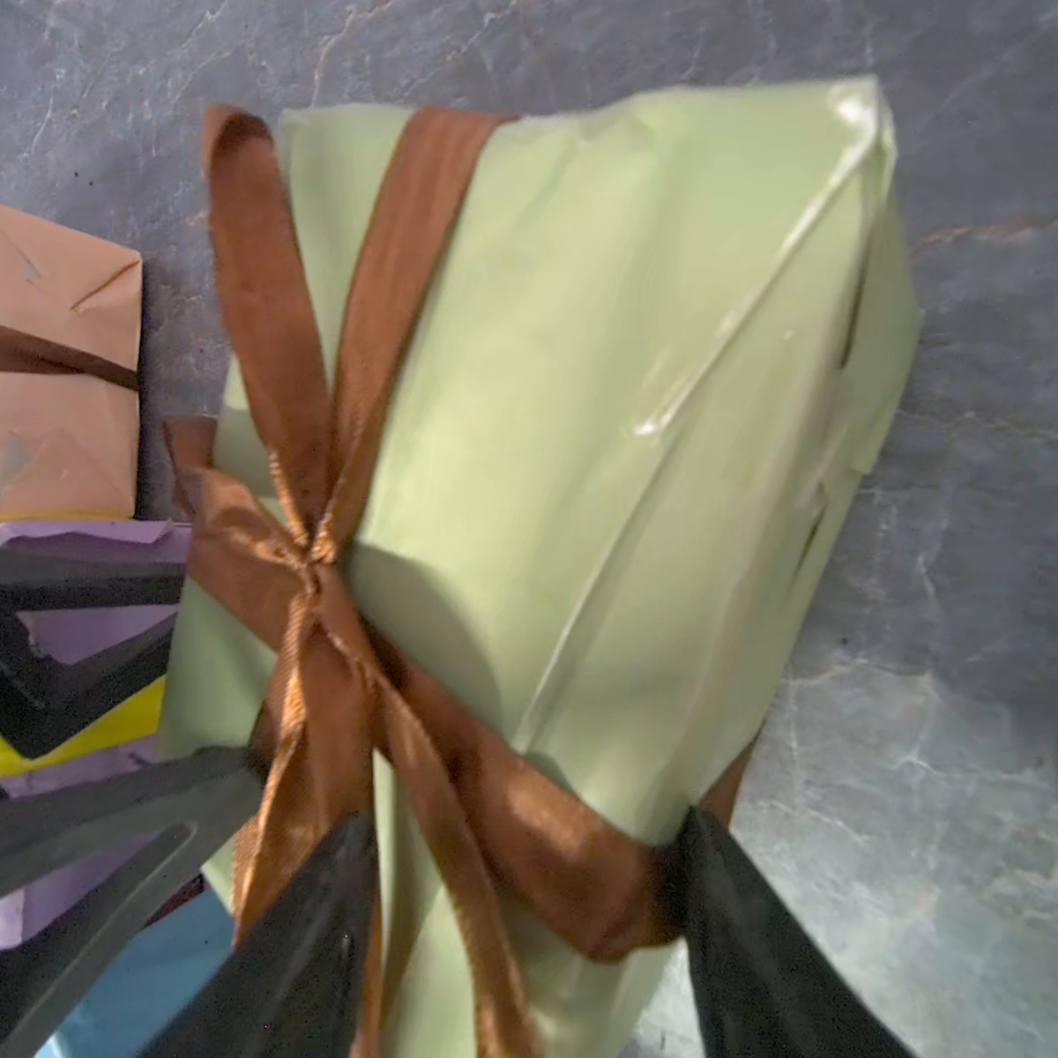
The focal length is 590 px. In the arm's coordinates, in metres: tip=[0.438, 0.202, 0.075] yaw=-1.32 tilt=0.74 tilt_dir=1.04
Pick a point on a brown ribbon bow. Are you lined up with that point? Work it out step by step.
Brown ribbon bow: at (289, 604)
Where the gripper would land, going straight down: (523, 852)
Offset right in the picture ≈ -0.045 m
Offset up in the picture ≈ 0.035 m
Picture right, in the arm's axes = (cos(yaw), sin(yaw)) = (cos(-1.32), sin(-1.32)) = (0.248, -0.969)
Picture up, in the arm's axes = (-sin(yaw), cos(yaw)) = (0.969, 0.248)
Move = offset right × picture right + offset up × picture up = -0.045 × (0.248, -0.969) + 0.035 × (0.969, 0.248) = (0.023, 0.052) m
Goal = tip + move = (0.438, 0.202) + (0.023, 0.052) = (0.461, 0.254) m
Length of the move = √(0.023² + 0.052²) = 0.057 m
Lined up (within 0.02 m)? 0.057 ≥ 0.02, so no
